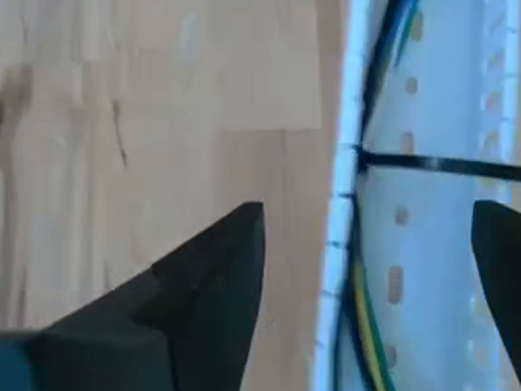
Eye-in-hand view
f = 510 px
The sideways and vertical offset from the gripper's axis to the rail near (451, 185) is 1.5 inches right and 1.0 inches down.
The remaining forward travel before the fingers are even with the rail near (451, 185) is 3.1 inches.
